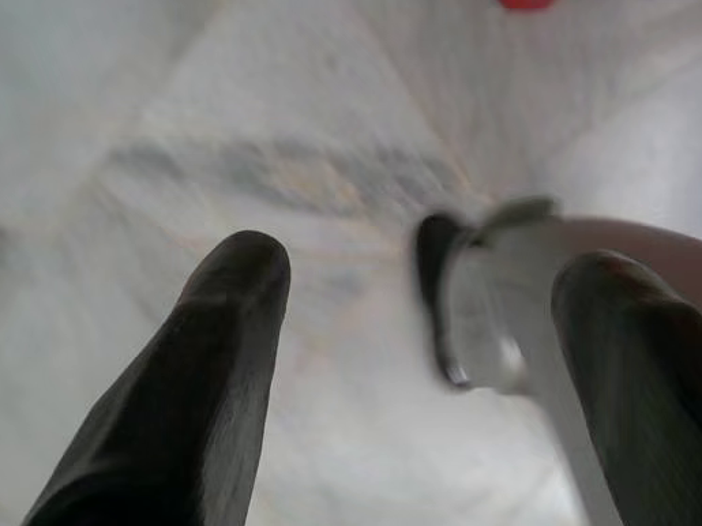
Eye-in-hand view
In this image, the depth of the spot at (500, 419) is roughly 25.3 in.
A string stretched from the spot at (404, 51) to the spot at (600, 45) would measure 8.5 in.
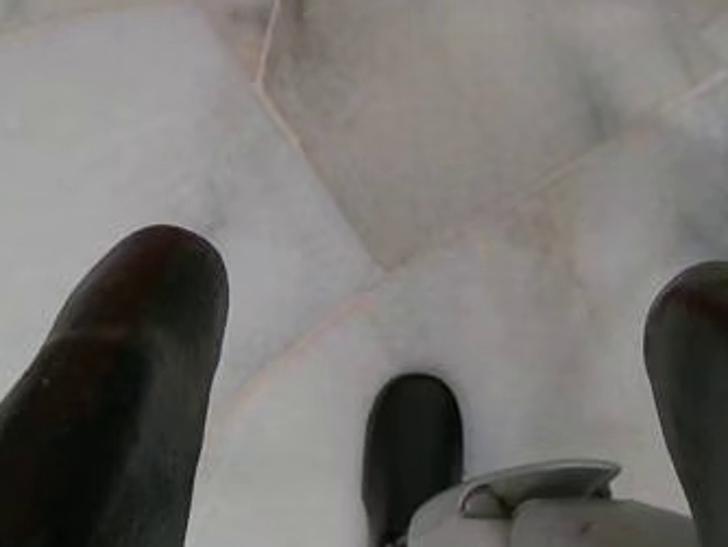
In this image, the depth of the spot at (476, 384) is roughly 25.8 in.
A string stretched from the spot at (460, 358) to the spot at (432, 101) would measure 7.6 in.
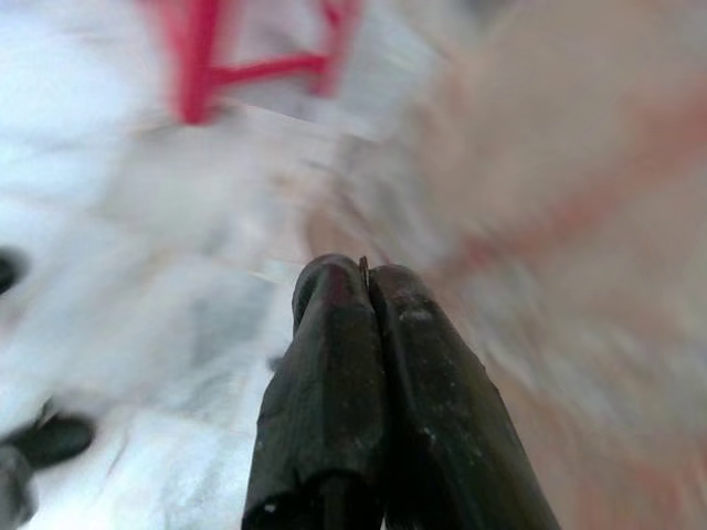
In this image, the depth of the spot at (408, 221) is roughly 17.9 in.
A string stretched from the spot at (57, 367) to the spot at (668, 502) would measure 29.5 in.
